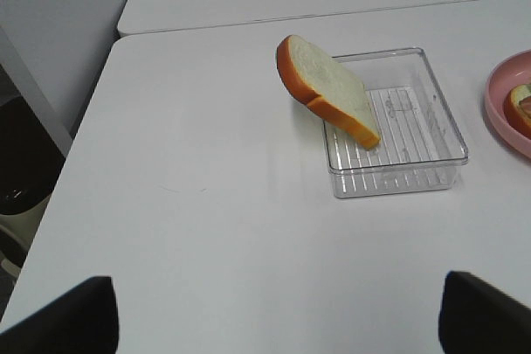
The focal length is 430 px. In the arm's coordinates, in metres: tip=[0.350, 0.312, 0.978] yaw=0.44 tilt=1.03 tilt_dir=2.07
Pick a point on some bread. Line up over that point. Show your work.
Bread: at (315, 79)
Spot straight below the gripper: below the picture
Offset right in the picture: about 0.028 m
Offset up in the picture: about 0.313 m
Picture right, in the arm's axes = (cos(yaw), sin(yaw)) = (cos(0.44), sin(0.44)) = (0.905, 0.426)
Picture up, in the arm's axes = (-sin(yaw), cos(yaw)) = (-0.426, 0.905)
Move = offset right * picture right + offset up * picture up = 0.028 * (0.905, 0.426) + 0.313 * (-0.426, 0.905) = (-0.108, 0.295) m
Goal = tip + move = (0.350, 0.312) + (-0.108, 0.295) = (0.242, 0.607) m
Length of the move = sqrt((-0.108)^2 + 0.295^2) = 0.314 m
Lined up to begin with (within 0.02 m)? 0.314 >= 0.02, so no
